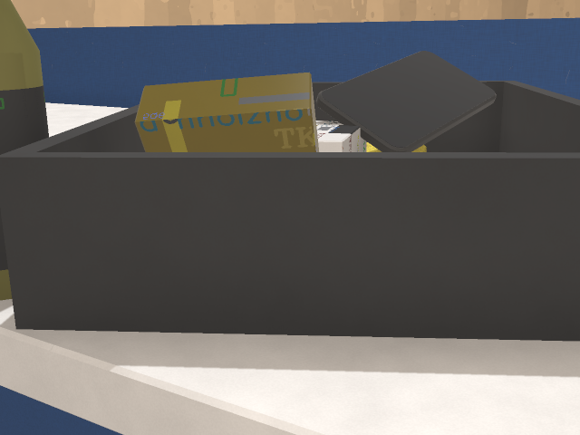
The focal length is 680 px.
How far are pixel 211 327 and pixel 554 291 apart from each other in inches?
5.50

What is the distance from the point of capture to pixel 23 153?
0.915 ft

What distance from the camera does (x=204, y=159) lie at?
0.869 feet

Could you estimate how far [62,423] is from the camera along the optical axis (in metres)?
1.508

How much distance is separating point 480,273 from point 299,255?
0.072 m

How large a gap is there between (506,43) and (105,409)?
0.714 meters

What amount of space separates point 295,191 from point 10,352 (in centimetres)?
14.2

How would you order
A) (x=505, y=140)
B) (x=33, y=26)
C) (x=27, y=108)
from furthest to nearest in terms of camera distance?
(x=33, y=26) > (x=505, y=140) > (x=27, y=108)

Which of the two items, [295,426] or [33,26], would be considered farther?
[33,26]

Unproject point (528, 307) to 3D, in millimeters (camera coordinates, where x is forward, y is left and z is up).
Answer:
(271, -96, -36)

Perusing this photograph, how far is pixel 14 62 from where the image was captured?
304 millimetres

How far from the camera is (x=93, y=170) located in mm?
270

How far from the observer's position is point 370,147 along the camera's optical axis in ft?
1.758

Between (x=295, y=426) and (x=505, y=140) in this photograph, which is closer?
(x=295, y=426)

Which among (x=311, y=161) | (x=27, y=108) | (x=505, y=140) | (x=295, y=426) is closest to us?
(x=295, y=426)

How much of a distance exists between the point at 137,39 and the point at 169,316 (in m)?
0.936

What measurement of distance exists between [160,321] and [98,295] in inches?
1.11

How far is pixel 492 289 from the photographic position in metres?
0.270

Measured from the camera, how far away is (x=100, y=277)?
282mm

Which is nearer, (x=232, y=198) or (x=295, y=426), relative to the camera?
(x=295, y=426)

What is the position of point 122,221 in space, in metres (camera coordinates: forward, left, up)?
(0.274, 0.068, -0.002)

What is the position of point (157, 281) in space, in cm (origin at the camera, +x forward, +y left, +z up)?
(28.0, 5.5, -2.6)

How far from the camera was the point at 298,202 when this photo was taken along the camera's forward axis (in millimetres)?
267
